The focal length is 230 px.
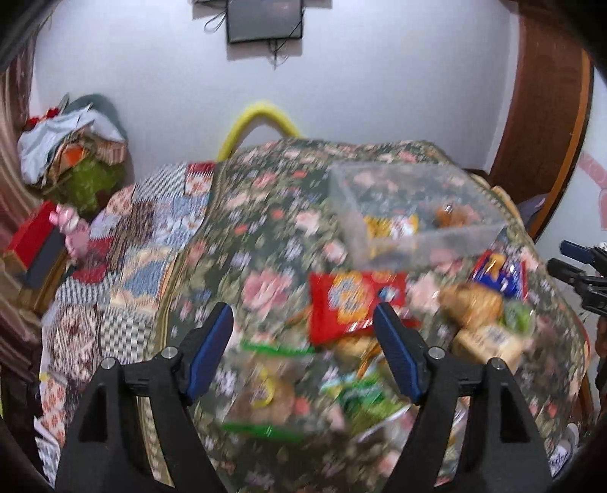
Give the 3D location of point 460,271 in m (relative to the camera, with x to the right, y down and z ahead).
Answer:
(0.225, 0.038, 0.282)

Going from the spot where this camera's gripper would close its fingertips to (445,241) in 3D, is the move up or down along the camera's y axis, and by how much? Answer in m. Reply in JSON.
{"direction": "up", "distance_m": 0.039}

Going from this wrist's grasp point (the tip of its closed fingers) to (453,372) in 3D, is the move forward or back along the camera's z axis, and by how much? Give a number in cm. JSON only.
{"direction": "back", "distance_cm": 7.2}

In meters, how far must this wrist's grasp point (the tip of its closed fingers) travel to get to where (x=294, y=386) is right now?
0.13

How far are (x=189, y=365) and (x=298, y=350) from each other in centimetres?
18.3

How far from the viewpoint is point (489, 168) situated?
1679 millimetres

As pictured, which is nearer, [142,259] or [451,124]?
[142,259]

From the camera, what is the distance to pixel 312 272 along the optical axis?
0.30 m

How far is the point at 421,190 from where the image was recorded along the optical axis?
38.5 cm

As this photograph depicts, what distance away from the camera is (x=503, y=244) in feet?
1.02

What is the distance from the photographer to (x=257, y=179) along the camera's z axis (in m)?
0.49

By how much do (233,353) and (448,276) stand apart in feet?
0.96

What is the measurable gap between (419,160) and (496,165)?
1907mm

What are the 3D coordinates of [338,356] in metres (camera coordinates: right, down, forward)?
(0.035, 0.117, 0.224)

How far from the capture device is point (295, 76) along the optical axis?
1.06 metres

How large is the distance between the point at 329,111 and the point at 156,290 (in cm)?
131.3

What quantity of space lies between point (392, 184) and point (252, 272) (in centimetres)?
26.4

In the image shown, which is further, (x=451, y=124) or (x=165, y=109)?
(x=451, y=124)

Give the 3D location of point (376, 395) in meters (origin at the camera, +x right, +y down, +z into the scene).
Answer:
(0.067, 0.140, 0.177)

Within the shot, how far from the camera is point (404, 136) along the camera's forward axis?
4.756 feet

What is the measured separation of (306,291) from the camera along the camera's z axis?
28.4 cm

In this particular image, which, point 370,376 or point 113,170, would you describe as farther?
point 113,170

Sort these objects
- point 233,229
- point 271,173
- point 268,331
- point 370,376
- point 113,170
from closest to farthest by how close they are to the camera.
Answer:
point 370,376, point 268,331, point 233,229, point 271,173, point 113,170

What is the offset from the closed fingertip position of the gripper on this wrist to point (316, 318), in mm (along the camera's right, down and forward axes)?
(12, 38, 93)

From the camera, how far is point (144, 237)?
24.71 inches

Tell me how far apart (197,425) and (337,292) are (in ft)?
0.72

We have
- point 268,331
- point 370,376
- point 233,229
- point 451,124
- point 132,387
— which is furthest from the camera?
point 451,124
